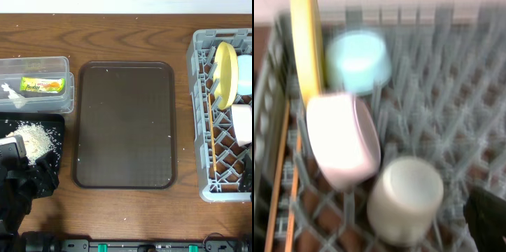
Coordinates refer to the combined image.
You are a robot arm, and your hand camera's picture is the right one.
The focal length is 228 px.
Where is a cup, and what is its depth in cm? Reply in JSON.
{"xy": [406, 199], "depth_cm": 20.2}
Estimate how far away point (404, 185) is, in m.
0.209
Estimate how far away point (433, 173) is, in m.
0.217
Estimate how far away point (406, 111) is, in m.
0.365
